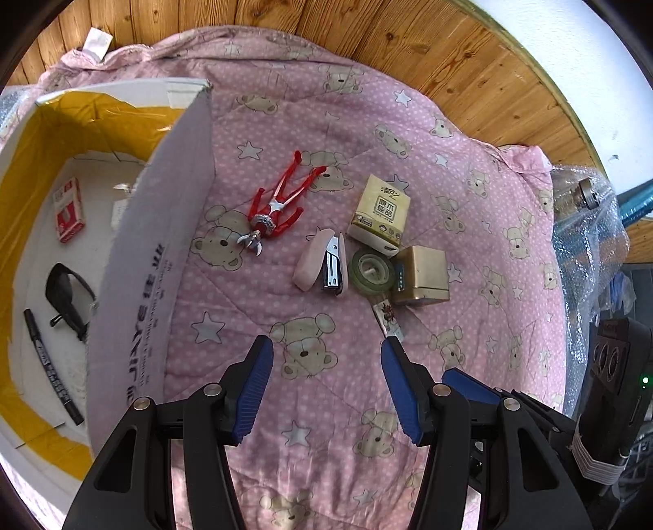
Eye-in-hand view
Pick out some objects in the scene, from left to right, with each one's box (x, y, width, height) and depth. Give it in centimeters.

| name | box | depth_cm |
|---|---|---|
| small white packet | [111, 199, 18, 32] | 8.1 |
| red action figure | [238, 151, 89, 105] | 21.4 |
| gold box | [346, 174, 64, 83] | 23.6 |
| green tape roll | [349, 248, 46, 48] | 24.7 |
| small white packet | [372, 299, 32, 43] | 24.1 |
| gold box | [391, 245, 59, 60] | 22.2 |

